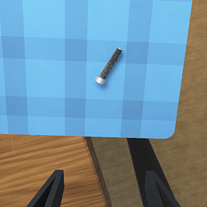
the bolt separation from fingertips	88 mm
